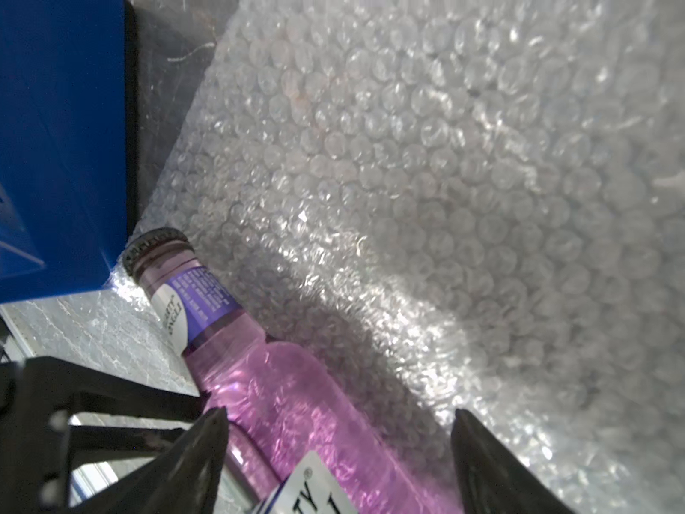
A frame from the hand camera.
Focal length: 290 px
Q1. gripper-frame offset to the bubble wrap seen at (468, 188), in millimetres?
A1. right by 45 / up by 62 / forward by 43

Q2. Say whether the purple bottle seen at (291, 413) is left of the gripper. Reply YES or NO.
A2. YES

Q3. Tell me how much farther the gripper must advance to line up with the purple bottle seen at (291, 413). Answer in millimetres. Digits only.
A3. 13

